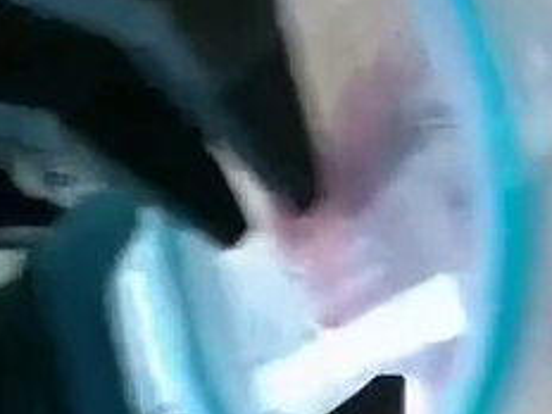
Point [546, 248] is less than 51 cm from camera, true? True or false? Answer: True
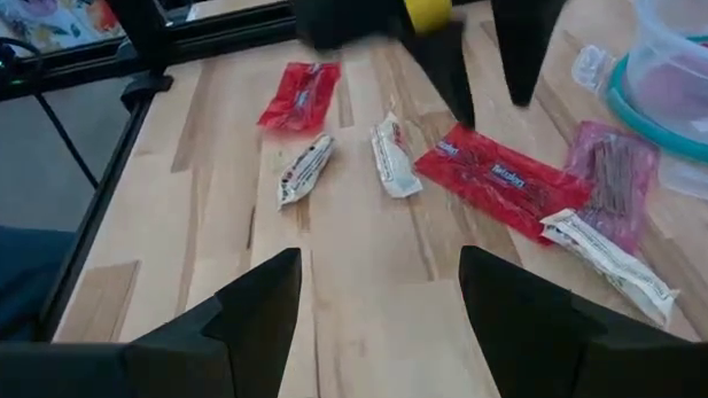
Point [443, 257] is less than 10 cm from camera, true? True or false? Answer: False
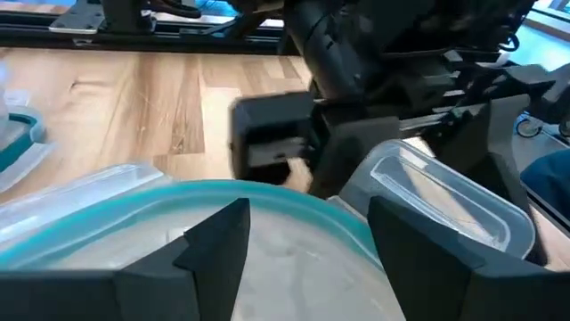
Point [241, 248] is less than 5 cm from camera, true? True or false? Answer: False
